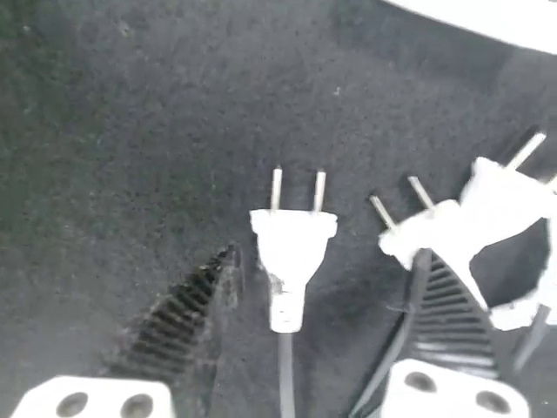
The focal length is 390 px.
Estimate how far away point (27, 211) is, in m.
0.118
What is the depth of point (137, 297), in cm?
13.2
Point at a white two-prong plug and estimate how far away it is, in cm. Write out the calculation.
Pixel: (292, 237)
Edge pixels: (259, 254), (327, 242)
Span in the image = sqrt((327 - 259)^2 + (254 - 242)^2) = 69 px
Physical span: about 2.1 cm
Distance = focal length * physical span / span in the image = 390 * 2.1 / 69 = 11.9 cm
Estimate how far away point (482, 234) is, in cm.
11.5
